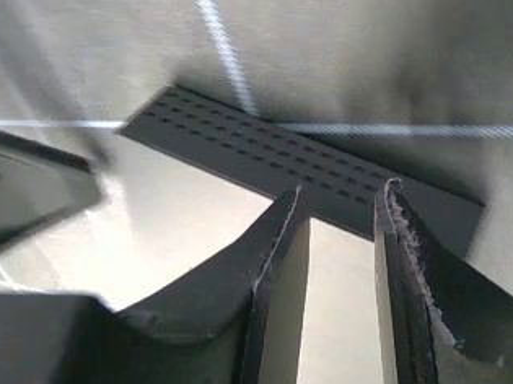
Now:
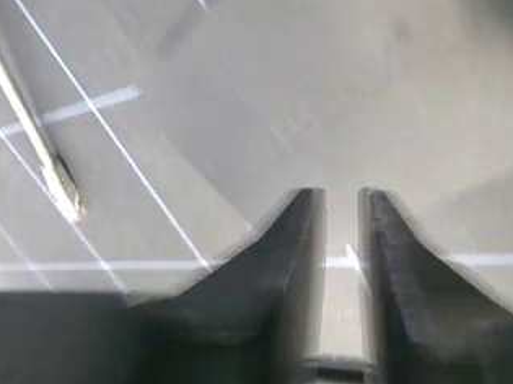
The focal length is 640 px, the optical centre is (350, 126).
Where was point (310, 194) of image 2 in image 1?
on the gripper
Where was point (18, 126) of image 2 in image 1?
out of view
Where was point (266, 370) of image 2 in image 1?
on the gripper
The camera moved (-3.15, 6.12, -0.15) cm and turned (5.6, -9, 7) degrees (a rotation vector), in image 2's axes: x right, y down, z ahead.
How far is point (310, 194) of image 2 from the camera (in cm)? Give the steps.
Same point in image 1: it moves with the camera, so can't triangulate
Depth by eye: about 13.8 cm
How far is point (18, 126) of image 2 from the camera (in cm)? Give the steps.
Same point in image 1: out of view, so can't triangulate
Depth by eye: about 36.7 cm
